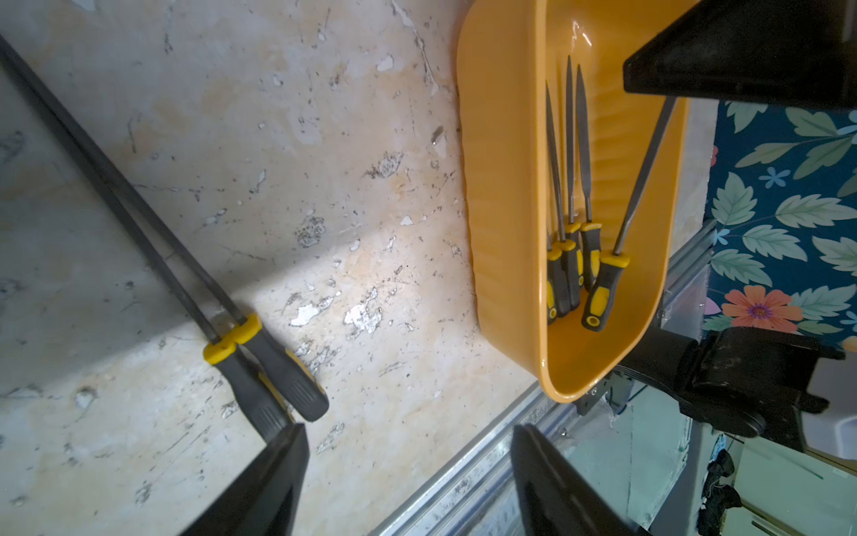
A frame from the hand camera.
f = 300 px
For alignment with the black-and-yellow handle located at (614,263), the direction of travel is right.
To be level with the black-and-yellow handle located at (614,263), the gripper must still advance 14cm.
